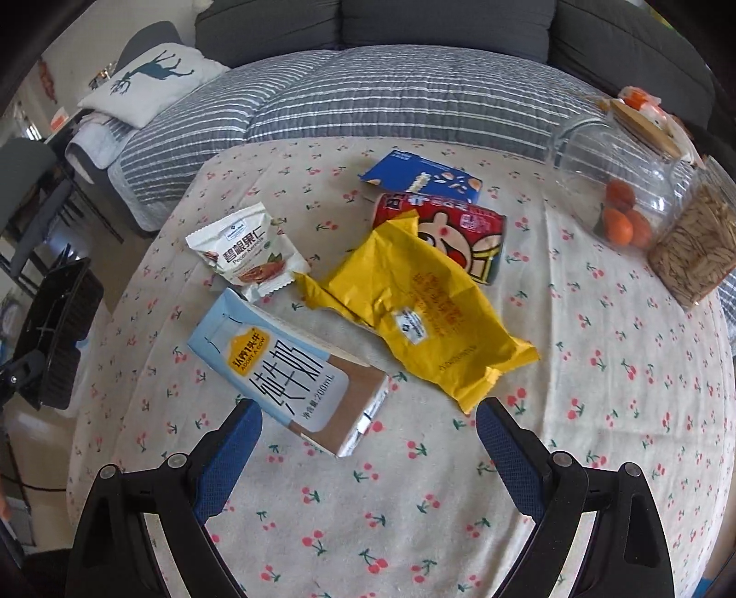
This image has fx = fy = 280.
please estimate depth for the point at (436, 400)
Use centimeters. Leave out the unit.
Answer:
16.0
Distance of the point at (462, 220) from the lens in centimeters? Leave out the unit.
Answer:
15.6
how much farther is the point at (181, 250) compared to the point at (192, 355)
Use centimeters. Leave out the unit.
Answer:
5.7
What is the depth value of the point at (609, 327) in centimeters? Leave out the unit.
Answer:
16.0
